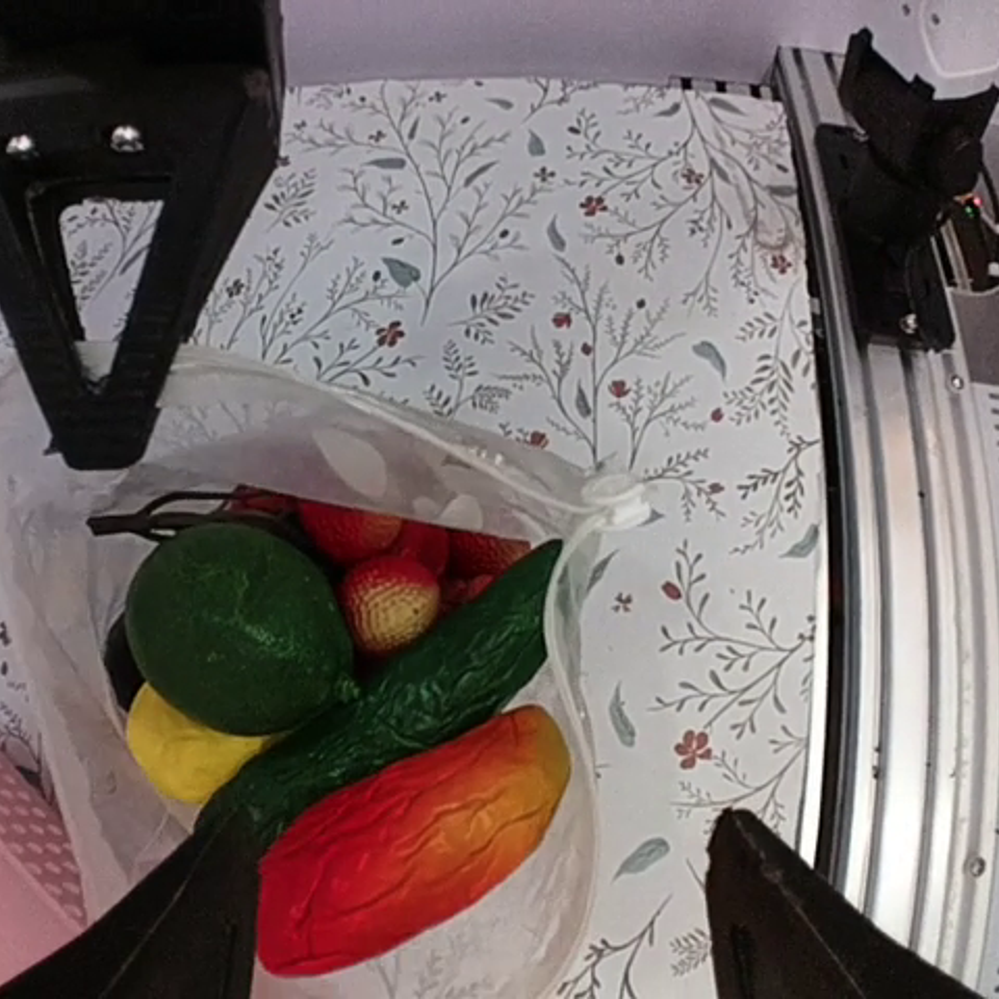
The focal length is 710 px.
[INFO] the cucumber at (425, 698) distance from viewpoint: 19.9 centimetres
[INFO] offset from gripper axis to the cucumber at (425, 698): left by 1.7 centimetres, down by 5.3 centimetres
